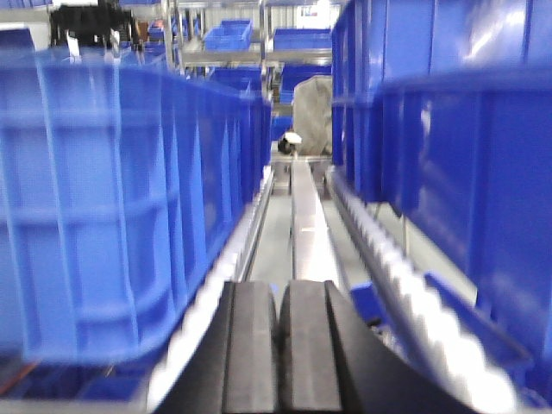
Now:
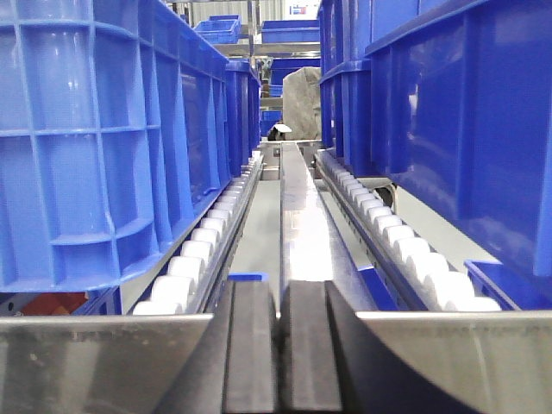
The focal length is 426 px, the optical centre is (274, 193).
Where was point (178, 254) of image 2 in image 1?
[193, 302]
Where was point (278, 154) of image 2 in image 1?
[288, 171]
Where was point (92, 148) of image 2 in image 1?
[115, 228]
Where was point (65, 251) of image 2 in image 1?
[86, 321]
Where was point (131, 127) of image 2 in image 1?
[152, 199]
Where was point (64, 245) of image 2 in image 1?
[87, 318]
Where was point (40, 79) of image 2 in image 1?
[68, 165]
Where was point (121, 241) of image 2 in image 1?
[140, 312]
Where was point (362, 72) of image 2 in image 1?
[374, 108]
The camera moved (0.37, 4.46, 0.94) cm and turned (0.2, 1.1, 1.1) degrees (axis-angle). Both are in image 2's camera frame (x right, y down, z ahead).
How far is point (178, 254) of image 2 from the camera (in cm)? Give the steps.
Match in image 1: (193, 302)
Lens distortion: small
With the camera's turn undone = (193, 302) rotated by (-0.2, -1.1, -1.1) degrees = (187, 306)
Shift in y = 306 - 254 = 52 px
Pixels from centre = 306 - 193 = 113 px
Depth = (focal length * move down - pixels from centre * move ahead) / shift = (426 * 4.46 - 113 * 0.94) / 52 = (1899.96 - 106.22) / 52 = 1793.74 / 52 = 34.5 cm
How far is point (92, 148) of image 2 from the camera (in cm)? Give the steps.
Match in image 1: (115, 228)
Lens distortion: small
With the camera's turn undone = (115, 228) rotated by (-0.2, -1.1, -1.1) degrees = (106, 233)
Shift in y = 233 - 148 = 85 px
Pixels from centre = 233 - 193 = 40 px
Depth = (focal length * move down - pixels from centre * move ahead) / shift = (426 * 4.46 - 40 * 0.94) / 85 = (1899.96 - 37.6) / 85 = 1862.36 / 85 = 21.9 cm
